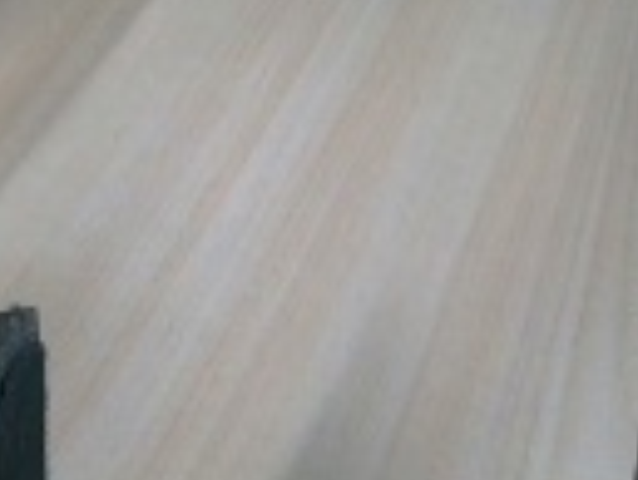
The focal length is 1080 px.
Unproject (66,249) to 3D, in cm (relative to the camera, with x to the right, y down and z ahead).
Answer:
(-4.2, 0.2, 17.6)

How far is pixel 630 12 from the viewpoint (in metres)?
0.24

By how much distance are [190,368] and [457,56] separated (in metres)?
0.09

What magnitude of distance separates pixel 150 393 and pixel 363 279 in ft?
0.14

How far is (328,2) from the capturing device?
221 millimetres

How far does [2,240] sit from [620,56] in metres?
0.13

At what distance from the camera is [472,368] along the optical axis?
17.7 centimetres

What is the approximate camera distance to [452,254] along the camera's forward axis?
0.622ft

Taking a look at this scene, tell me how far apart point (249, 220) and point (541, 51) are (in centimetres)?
7.6

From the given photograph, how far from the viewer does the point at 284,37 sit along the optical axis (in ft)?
0.70

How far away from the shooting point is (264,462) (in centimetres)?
16.1

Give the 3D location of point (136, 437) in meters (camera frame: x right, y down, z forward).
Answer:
(-0.028, 0.030, 0.159)

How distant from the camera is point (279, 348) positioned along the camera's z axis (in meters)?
0.17

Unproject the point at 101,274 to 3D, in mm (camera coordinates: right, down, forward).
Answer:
(-36, 6, 175)

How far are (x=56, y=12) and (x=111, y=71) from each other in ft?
0.06

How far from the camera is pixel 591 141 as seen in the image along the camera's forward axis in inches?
8.33

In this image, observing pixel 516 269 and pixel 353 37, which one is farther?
pixel 353 37

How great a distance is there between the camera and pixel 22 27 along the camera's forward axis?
0.666ft
